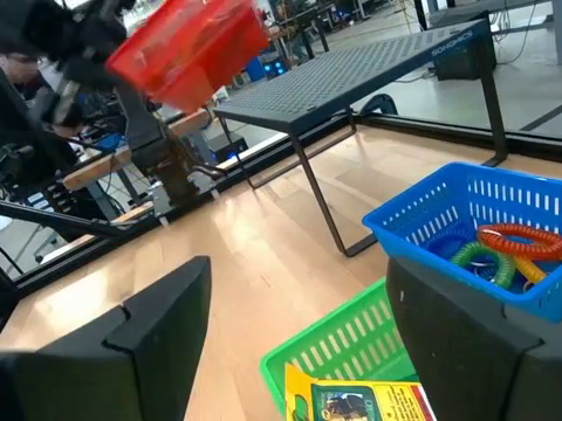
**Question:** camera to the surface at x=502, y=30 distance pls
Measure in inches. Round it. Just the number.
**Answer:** 136

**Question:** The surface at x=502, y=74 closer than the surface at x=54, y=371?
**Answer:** No.

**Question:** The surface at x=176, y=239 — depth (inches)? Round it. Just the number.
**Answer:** 24

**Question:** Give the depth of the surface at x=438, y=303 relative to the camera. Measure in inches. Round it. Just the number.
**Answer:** 3

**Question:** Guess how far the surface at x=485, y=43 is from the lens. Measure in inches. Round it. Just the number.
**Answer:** 15

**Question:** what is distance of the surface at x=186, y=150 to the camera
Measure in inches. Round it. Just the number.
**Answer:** 28

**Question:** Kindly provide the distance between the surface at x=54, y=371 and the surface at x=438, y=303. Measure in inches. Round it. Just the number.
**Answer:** 3

